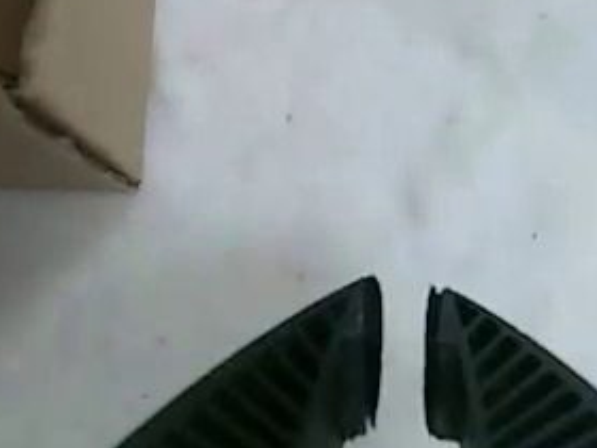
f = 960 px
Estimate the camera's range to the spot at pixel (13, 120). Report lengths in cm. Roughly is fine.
12
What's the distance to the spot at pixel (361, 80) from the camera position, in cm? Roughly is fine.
18
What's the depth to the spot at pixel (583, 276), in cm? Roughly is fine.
17
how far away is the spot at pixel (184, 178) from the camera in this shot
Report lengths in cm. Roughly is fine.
18
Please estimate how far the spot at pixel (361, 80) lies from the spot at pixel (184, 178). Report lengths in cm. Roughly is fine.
4
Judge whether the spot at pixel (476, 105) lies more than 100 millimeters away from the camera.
Yes.
